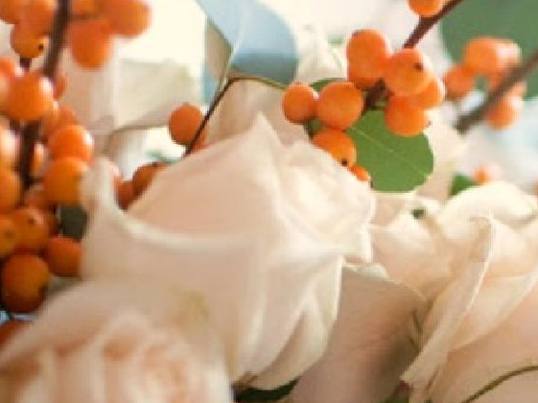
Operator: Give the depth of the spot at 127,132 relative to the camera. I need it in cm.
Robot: About 55.8 centimeters.
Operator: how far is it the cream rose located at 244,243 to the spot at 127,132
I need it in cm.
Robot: About 9.5 centimeters.
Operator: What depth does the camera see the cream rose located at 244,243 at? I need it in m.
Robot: About 0.473 meters.
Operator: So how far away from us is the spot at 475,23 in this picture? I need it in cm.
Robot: About 63.9 centimeters.
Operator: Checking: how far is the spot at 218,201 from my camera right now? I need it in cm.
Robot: About 48.6 centimeters.
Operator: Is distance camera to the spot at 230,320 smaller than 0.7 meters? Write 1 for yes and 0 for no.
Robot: 1
